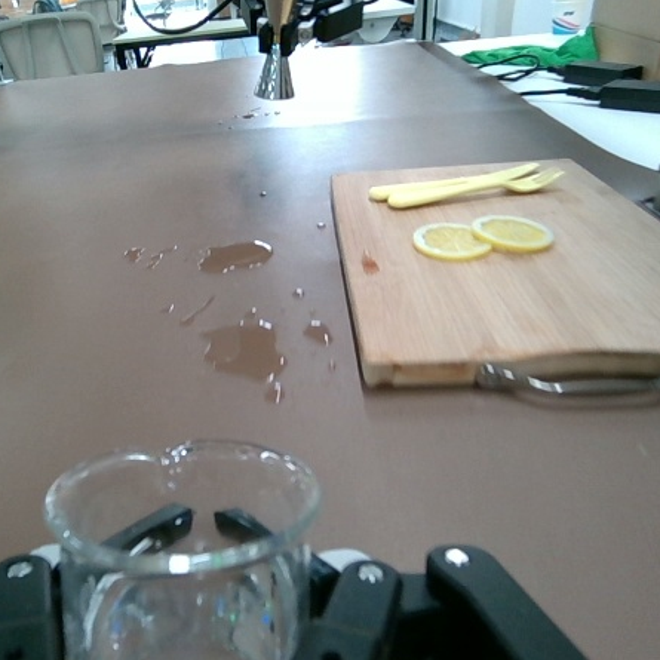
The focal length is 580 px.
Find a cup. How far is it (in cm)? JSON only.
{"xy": [223, 577], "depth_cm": 9.7}
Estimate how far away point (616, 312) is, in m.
0.336
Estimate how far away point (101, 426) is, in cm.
32.1
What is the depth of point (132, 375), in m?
0.358
